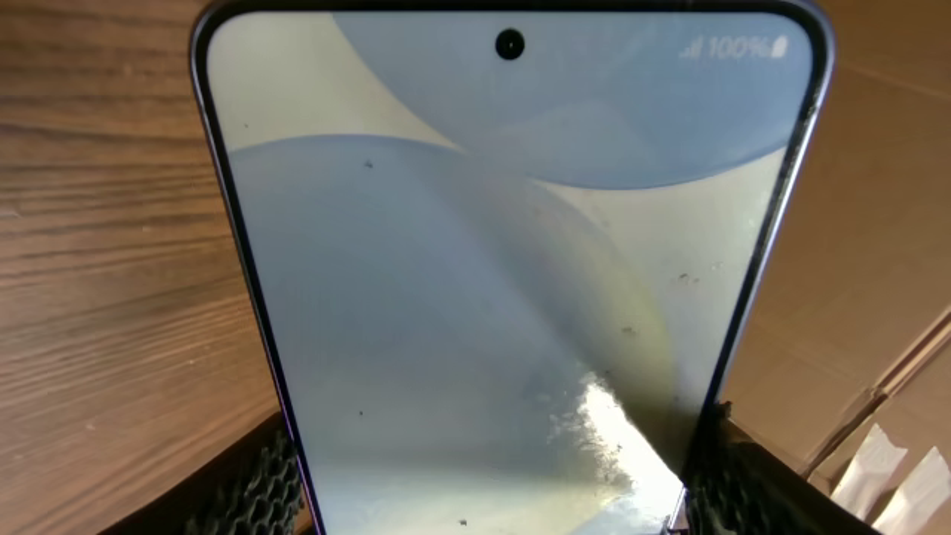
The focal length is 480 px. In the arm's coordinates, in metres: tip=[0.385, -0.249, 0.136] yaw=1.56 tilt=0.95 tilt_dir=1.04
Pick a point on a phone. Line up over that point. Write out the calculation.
Phone: pixel (507, 165)
Spot straight below the gripper: (471, 439)
Offset right in the image ≈ 0.013 m
Offset up in the image ≈ 0.056 m
Image right, in the arm's axes = (cos(yaw), sin(yaw)) = (cos(1.56), sin(1.56)) = (0.011, 1.000)
Image up, in the arm's axes = (-sin(yaw), cos(yaw)) = (-1.000, 0.011)
Move = offset right × image right + offset up × image up = 0.013 × (0.011, 1.000) + 0.056 × (-1.000, 0.011) = (-0.056, 0.014) m
Goal = tip + move = (0.385, -0.249) + (-0.056, 0.014) = (0.329, -0.235) m
Distance to move = √((-0.056)² + 0.014²) = 0.058 m
Lined up already (within 0.02 m)? 0.058 ≥ 0.02, so no
